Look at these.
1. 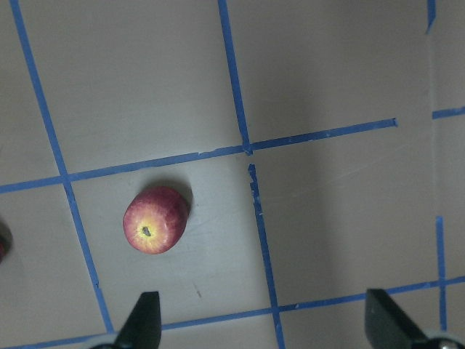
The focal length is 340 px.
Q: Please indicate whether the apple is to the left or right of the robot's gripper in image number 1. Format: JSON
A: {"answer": "left"}
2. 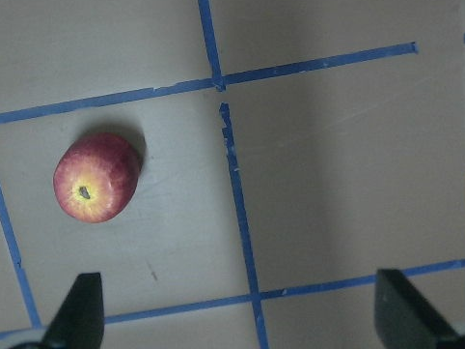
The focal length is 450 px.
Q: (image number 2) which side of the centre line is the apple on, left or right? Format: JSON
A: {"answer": "left"}
